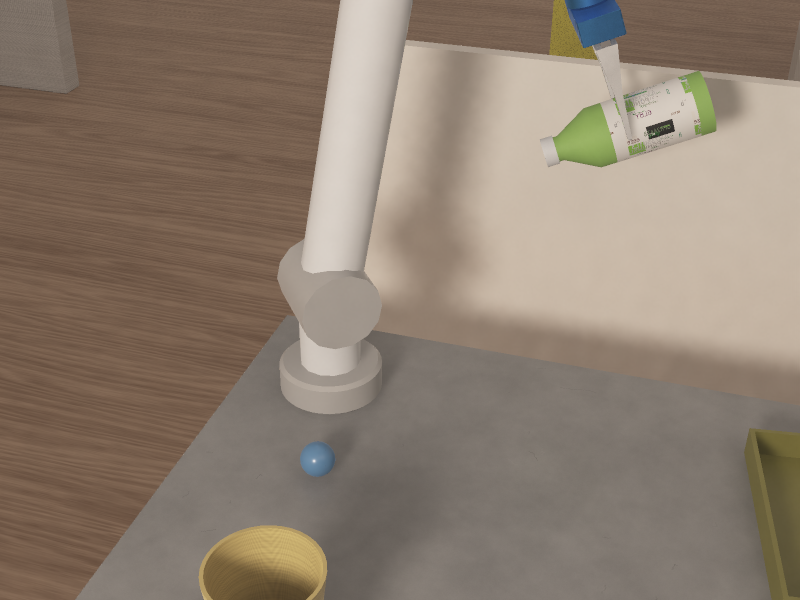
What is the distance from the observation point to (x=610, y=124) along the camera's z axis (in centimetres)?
106.7

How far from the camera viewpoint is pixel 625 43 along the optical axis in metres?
4.277

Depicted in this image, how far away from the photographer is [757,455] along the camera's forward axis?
0.987 meters

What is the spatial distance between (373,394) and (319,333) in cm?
10.3

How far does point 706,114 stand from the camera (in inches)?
41.50

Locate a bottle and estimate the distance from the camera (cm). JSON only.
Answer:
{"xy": [647, 120], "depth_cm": 106.0}

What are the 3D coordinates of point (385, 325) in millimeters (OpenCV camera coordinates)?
(-20, 35, 1474)

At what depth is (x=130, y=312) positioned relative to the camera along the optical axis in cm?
255.3

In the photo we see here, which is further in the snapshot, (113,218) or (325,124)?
(113,218)

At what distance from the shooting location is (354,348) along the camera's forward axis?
3.536 ft

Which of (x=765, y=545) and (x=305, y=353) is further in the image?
(x=305, y=353)

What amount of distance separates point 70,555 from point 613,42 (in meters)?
1.354

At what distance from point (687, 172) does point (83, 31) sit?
3.633m

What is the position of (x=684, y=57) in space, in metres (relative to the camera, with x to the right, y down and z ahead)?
(1.093, -0.932, 4.139)

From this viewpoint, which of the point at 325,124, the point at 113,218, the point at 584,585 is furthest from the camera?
the point at 113,218

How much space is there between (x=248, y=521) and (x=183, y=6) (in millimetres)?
4066

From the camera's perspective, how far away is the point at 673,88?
1061mm

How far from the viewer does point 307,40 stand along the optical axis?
4.279 m
